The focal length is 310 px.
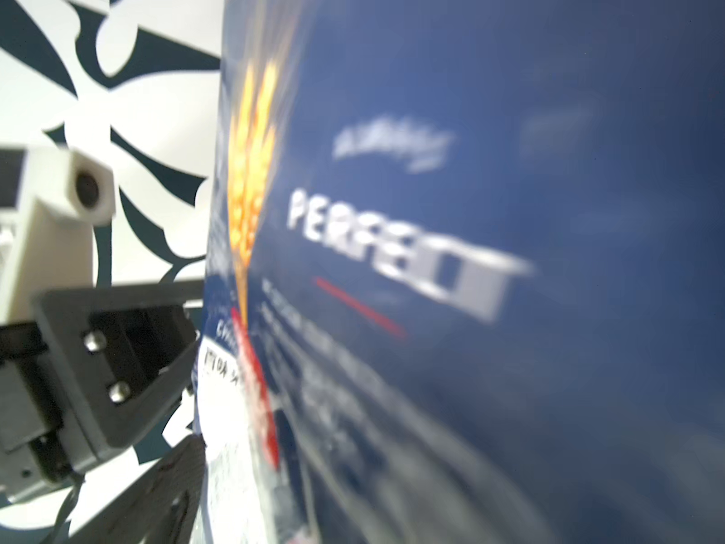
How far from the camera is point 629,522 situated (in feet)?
0.19

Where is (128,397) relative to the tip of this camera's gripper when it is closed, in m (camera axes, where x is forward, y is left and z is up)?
(0.029, 0.093, 0.003)

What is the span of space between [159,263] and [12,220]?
0.32m

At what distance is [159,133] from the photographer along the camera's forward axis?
379mm

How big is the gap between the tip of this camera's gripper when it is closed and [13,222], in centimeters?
17.7

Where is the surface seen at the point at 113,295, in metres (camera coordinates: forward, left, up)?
(0.123, 0.102, -0.009)

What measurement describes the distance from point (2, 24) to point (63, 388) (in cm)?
39.1

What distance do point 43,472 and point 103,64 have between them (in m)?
0.40

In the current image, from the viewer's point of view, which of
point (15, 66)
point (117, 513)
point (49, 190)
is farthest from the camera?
point (15, 66)

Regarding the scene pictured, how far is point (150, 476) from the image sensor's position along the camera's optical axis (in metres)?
0.07

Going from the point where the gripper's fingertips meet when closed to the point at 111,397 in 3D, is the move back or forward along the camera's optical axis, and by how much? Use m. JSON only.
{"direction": "forward", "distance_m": 0.025}

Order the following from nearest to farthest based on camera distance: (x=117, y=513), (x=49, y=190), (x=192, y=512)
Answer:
(x=117, y=513) → (x=192, y=512) → (x=49, y=190)

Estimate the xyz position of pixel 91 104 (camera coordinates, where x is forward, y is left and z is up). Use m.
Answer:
(0.336, 0.305, 0.176)

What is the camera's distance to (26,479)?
0.11 m

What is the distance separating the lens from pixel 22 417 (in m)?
0.11

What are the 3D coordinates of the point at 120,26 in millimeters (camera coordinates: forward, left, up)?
(331, 266, 253)

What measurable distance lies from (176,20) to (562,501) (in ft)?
1.66

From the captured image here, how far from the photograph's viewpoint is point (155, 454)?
505 millimetres

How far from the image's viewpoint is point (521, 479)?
0.217 ft

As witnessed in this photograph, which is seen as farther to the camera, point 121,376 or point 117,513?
point 121,376

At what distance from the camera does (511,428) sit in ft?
0.22

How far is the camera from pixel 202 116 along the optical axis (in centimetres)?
39.9

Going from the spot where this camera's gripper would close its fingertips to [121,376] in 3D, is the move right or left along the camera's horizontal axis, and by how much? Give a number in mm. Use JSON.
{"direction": "left", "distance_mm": 97}

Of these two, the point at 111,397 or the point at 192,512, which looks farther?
the point at 111,397

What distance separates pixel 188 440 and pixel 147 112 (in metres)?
0.42

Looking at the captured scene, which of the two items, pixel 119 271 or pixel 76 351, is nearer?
pixel 76 351

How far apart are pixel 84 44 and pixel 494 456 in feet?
1.61
